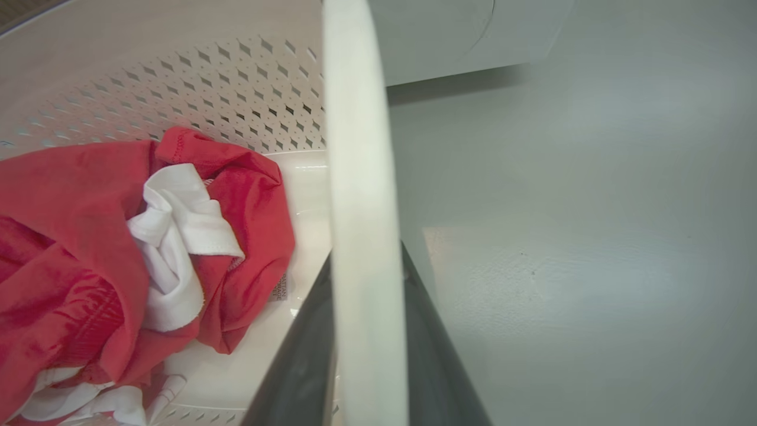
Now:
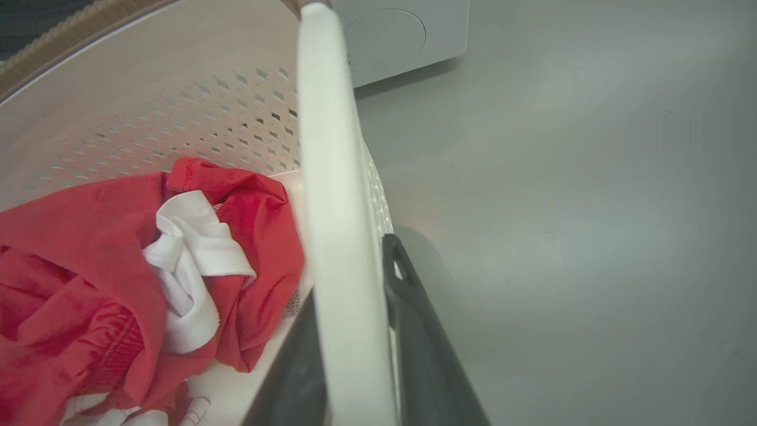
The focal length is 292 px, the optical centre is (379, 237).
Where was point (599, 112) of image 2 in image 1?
[669, 185]
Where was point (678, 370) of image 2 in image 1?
out of view
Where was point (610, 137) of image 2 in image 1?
[682, 218]
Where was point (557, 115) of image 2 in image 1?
[619, 183]
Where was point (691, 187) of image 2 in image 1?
out of view
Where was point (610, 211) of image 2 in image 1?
[680, 313]
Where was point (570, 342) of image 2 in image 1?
out of view
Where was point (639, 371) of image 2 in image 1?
out of view
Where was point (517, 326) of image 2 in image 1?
out of view
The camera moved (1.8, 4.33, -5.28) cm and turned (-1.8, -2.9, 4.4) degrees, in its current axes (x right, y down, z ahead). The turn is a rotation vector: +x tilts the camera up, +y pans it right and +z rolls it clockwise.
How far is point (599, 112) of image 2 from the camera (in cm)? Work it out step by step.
In image 1: (669, 185)
Lens distortion: too large to triangulate
Estimated depth ~ 21.5 cm
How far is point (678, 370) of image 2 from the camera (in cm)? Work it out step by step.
In image 1: out of view, so can't triangulate
Estimated depth ~ 17.7 cm
